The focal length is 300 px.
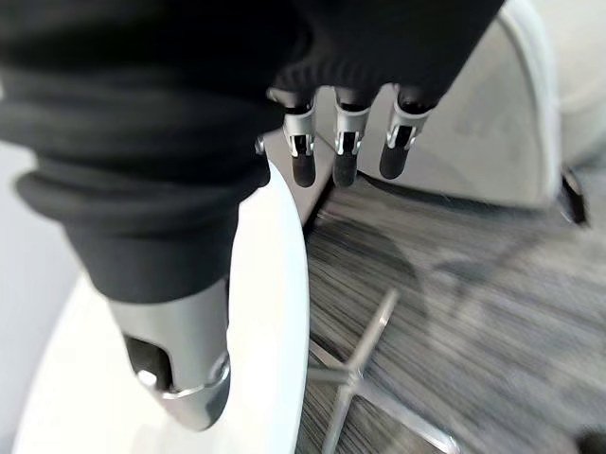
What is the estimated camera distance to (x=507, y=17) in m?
0.256

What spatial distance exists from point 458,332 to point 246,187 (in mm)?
738

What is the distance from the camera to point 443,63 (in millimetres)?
63

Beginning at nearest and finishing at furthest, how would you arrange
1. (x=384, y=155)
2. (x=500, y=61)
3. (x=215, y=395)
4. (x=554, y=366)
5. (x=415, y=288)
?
(x=215, y=395) → (x=384, y=155) → (x=500, y=61) → (x=554, y=366) → (x=415, y=288)

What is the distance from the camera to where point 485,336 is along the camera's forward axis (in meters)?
0.624

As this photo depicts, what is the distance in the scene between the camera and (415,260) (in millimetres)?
789

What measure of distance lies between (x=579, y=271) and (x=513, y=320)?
0.148 m

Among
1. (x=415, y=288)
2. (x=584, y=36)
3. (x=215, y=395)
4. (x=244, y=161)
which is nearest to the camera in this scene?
(x=244, y=161)

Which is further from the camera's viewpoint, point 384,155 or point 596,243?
point 596,243

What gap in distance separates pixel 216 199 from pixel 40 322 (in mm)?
827

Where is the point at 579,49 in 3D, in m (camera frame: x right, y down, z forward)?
(0.337, -0.223, 0.339)

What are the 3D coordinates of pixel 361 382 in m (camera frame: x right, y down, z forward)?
(0.176, 0.344, 0.731)

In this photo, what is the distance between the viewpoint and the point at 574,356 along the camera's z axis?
0.524 m

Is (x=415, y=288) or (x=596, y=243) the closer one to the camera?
(x=596, y=243)

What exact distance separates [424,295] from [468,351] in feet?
0.491

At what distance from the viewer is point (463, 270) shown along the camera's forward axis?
70.4cm

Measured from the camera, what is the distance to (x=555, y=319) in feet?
1.849

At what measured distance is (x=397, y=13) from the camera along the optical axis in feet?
0.168

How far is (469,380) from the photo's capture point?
0.609m

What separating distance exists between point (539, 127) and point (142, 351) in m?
0.430

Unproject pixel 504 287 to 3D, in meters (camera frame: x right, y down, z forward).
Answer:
(0.458, 0.097, 0.639)

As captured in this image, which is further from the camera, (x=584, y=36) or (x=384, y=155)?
(x=584, y=36)

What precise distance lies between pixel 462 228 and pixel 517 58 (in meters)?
0.539
